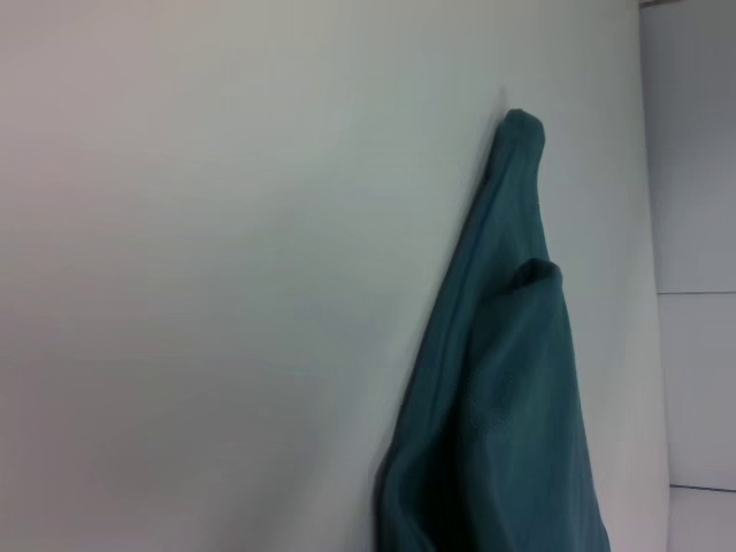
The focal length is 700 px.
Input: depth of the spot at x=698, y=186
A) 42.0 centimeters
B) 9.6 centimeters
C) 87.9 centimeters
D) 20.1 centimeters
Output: C
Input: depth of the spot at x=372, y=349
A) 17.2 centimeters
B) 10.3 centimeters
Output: A
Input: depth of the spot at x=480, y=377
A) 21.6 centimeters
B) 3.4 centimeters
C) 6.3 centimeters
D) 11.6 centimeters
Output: A
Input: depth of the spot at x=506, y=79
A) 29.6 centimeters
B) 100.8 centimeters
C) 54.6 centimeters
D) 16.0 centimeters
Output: A
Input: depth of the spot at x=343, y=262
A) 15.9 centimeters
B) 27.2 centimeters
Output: A
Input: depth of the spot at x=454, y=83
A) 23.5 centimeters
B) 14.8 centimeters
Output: A
